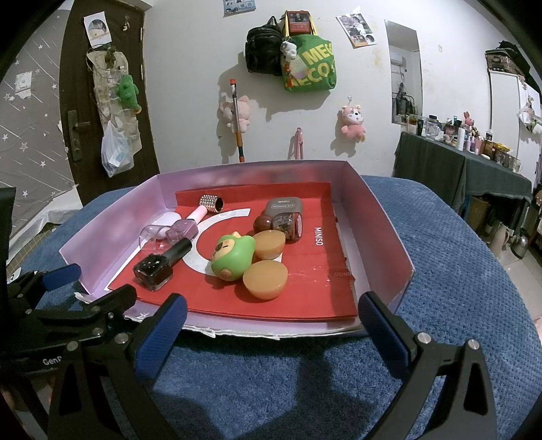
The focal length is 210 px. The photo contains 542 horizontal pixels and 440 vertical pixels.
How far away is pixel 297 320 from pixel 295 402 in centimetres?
6.4

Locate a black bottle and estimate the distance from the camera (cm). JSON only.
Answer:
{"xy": [159, 266], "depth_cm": 18.1}

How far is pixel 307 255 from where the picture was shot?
0.211 metres

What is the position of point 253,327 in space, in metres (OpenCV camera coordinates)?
(-0.014, 0.070, 0.147)

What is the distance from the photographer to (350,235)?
22.9 cm

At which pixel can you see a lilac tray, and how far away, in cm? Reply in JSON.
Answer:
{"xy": [379, 237], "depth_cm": 15.2}

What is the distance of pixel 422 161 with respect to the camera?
0.993 meters

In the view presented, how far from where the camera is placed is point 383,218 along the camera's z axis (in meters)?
0.145

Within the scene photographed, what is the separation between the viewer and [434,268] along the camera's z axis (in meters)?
0.172

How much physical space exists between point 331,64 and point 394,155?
2.676 feet

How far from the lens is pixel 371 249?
17.0cm

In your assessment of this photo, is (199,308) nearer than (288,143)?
Yes

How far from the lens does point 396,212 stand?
276 millimetres

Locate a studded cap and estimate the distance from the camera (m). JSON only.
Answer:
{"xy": [212, 202], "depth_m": 0.292}

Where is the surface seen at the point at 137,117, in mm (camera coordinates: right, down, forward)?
(-906, -798, 1019)

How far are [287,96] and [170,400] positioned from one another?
1438 mm

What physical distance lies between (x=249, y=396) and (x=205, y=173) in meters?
0.299

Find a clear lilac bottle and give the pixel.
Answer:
(169,233)

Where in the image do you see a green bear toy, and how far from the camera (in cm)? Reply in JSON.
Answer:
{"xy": [234, 257], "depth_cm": 17.3}

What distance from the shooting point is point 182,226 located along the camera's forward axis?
0.247 m

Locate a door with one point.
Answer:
(76,67)
